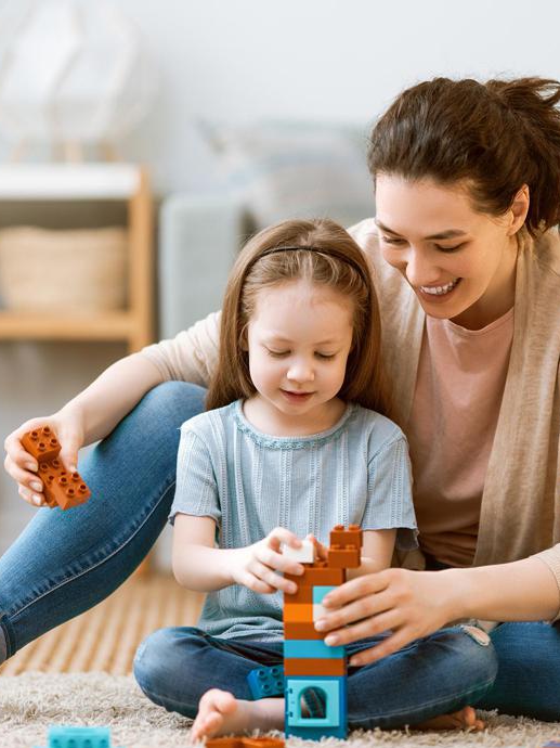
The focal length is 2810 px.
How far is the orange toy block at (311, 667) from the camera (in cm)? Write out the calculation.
Edges: (283, 667), (346, 667)
True size ≈ 7.9 cm
Size in the image = 346 - 283 = 63 px
Distance = focal length × true size / size in the image = 2810 × 7.9 / 63 = 352.4 cm
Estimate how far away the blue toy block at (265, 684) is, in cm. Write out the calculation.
Edges: (246, 682), (284, 682)
True size ≈ 4.9 cm
Size in the image = 284 - 246 = 38 px
Distance = focal length × true size / size in the image = 2810 × 4.9 / 38 = 362.3 cm
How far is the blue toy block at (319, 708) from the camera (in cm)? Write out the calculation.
Edges: (285, 708), (347, 708)
True size ≈ 7.9 cm
Size in the image = 347 - 285 = 62 px
Distance = focal length × true size / size in the image = 2810 × 7.9 / 62 = 358.0 cm
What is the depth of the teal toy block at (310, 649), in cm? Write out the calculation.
Edges: (283, 649), (345, 650)
True size ≈ 7.7 cm
Size in the image = √((345 - 283)² + (650 - 649)²) = 62 px
Distance = focal length × true size / size in the image = 2810 × 7.7 / 62 = 349.0 cm
